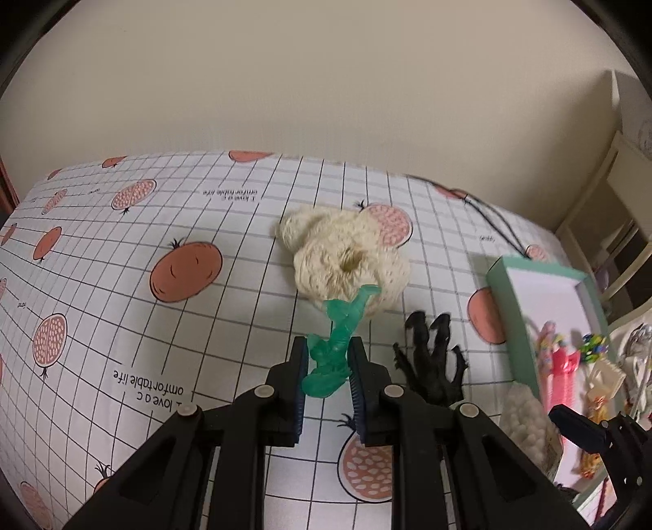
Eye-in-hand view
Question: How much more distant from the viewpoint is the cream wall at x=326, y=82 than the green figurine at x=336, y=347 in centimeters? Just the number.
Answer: 15.6

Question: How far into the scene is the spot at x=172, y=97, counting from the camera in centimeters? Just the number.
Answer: 27.7

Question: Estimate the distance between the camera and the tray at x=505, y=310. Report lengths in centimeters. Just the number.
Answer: 19.3

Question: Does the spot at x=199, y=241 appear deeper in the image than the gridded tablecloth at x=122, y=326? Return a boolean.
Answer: True

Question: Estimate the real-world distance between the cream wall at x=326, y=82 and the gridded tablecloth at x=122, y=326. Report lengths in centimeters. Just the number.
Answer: 37.9

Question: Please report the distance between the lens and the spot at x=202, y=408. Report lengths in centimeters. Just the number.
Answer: 13.7

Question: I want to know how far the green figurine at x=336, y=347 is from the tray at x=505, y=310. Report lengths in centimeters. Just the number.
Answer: 18.5

